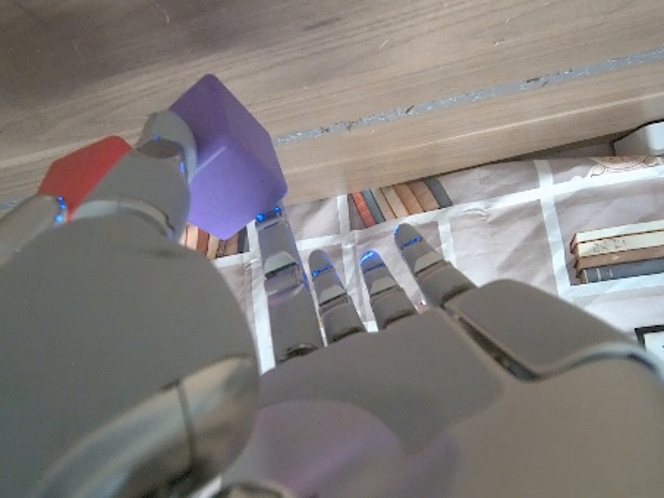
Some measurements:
Say which is nearer to the lens: the surface at [28, 216] or the surface at [283, 136]. Answer: surface at [28, 216]
Estimate how far from the lens the surface at [400, 220] is. Use millimeters. Leave out the unit. Answer: 546
How far does the camera sit from the surface at [91, 35]? Use millimeters. Leave out the unit. Answer: 180
depth from camera for the surface at [518, 183]
Use millimeters. Leave out the unit. Answer: 501
